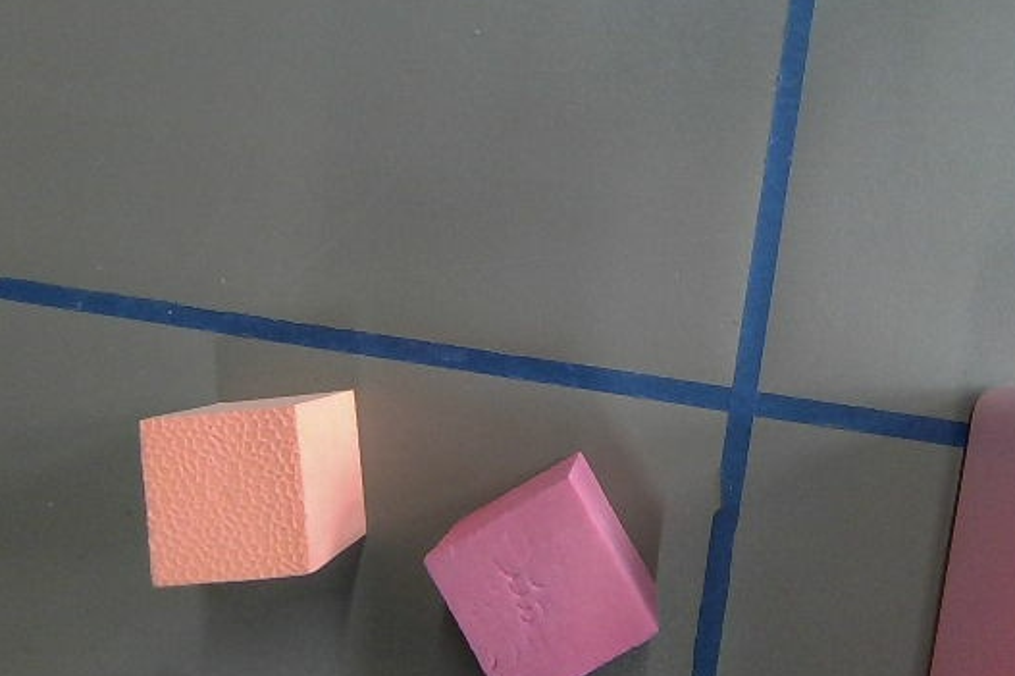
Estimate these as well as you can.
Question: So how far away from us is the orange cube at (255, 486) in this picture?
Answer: approximately 31.7 centimetres

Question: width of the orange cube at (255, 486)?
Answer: approximately 8.2 centimetres

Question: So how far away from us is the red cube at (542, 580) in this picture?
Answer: approximately 30.8 centimetres

